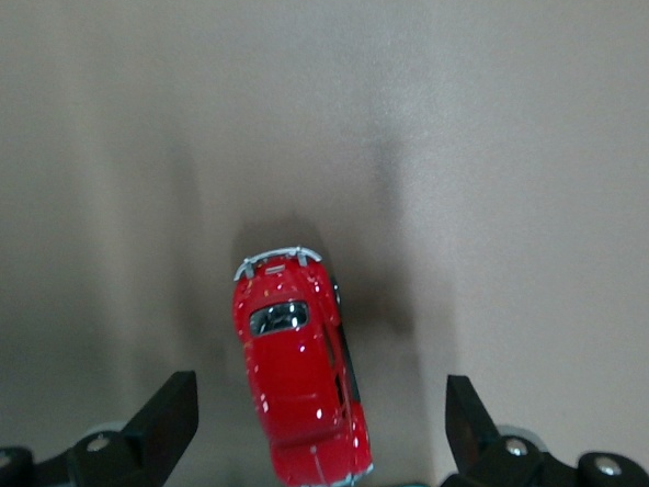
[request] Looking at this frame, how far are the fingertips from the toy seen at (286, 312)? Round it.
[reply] about 3 centimetres
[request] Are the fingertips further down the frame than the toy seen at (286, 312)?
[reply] yes
